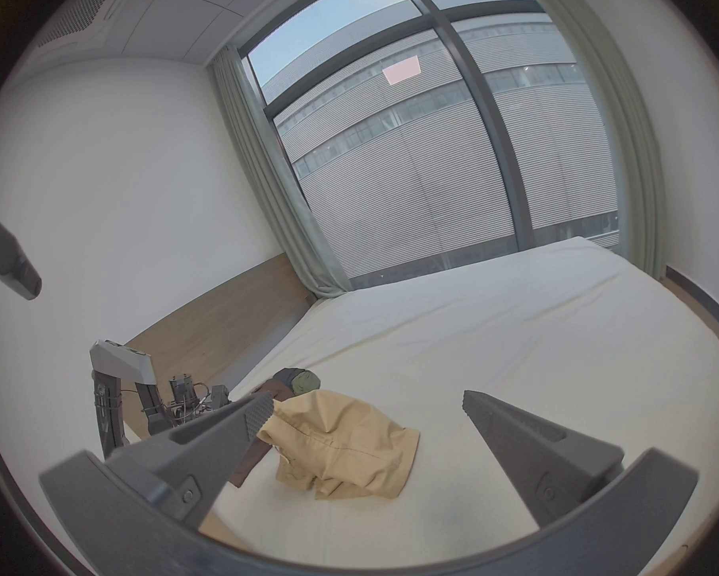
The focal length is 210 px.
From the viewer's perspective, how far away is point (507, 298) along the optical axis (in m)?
0.714

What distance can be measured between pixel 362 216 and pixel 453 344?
1.086 metres

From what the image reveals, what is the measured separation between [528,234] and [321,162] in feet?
4.765

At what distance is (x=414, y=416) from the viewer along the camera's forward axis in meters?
0.465

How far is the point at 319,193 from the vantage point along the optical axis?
56.94 inches

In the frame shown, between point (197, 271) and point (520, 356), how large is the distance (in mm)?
1475

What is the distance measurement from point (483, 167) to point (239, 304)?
5.556ft

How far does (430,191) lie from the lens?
47.33 inches

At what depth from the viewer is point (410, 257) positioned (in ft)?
4.670

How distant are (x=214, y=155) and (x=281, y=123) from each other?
1.847 feet

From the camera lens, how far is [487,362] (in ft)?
1.666

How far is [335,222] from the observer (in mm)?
1503

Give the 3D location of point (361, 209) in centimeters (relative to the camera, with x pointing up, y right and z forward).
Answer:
(55.0, 1.0, 140.2)

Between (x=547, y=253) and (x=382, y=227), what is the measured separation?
104.0 cm

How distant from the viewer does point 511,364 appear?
46.0cm

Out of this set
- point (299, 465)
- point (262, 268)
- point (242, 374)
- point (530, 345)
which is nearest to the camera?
point (299, 465)

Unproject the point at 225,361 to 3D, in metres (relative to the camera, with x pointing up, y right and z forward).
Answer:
(-0.389, -0.721, 0.958)

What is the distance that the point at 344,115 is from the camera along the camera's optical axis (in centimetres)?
114.5

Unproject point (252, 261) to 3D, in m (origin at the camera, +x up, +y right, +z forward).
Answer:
(0.180, -0.726, 1.308)

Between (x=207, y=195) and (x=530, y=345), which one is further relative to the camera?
(x=207, y=195)

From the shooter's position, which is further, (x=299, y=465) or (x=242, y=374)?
(x=242, y=374)

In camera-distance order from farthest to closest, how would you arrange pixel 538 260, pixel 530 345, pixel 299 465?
pixel 538 260 > pixel 530 345 > pixel 299 465
